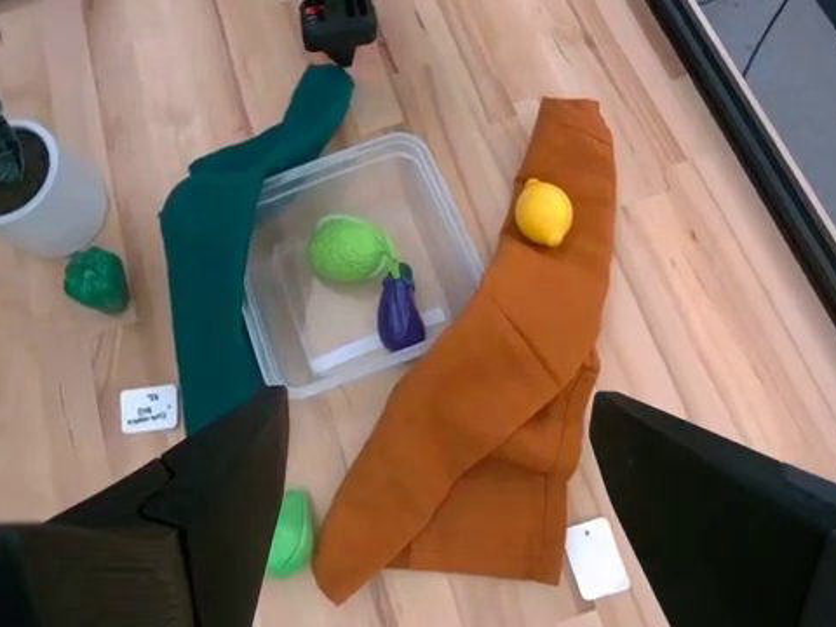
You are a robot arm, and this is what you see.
If a horizontal line sweeps up the photo from its bottom edge, which would it touch first, the yellow lemon or the purple eggplant?
A: the yellow lemon
B: the purple eggplant
-> B: the purple eggplant
After a horizontal mirror of the image, is the light green fruit at (347, 248) found to the right or left of the yellow lemon?
A: right
B: left
-> A: right
When the yellow lemon is pulled away from the light green fruit at (347, 248), which side of the yellow lemon goes first, left or right?
A: left
B: right
-> B: right
